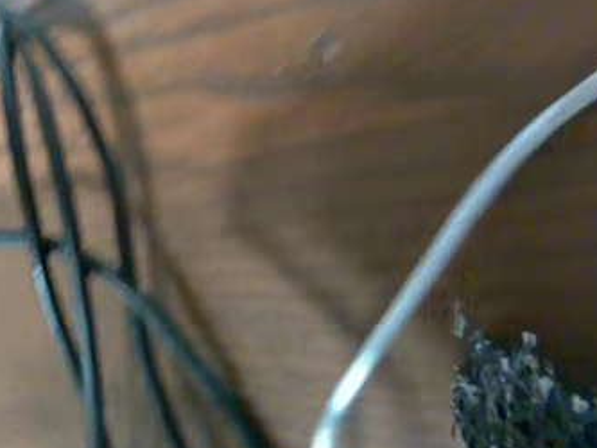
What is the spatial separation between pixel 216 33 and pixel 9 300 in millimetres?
128

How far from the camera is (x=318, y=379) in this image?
4.90 inches

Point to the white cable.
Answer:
(479, 206)

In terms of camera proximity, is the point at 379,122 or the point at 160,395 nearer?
the point at 379,122

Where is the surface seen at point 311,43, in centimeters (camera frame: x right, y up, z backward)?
(0.2, 3.8, -12.1)

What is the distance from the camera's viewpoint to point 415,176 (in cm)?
11.0

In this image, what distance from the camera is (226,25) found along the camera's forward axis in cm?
13.4

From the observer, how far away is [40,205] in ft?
0.60

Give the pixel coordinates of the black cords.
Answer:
(40, 260)

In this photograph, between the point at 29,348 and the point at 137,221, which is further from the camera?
the point at 29,348

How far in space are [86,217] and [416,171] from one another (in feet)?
0.34

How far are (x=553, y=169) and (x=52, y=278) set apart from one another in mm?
132

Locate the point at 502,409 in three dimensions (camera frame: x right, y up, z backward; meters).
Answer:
(0.028, -0.026, -0.090)

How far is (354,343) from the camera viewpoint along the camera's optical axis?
0.12m

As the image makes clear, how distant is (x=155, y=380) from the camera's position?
0.497 feet

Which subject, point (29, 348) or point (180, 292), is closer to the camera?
point (180, 292)

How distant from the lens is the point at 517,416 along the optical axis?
0.283 feet

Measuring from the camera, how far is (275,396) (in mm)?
131
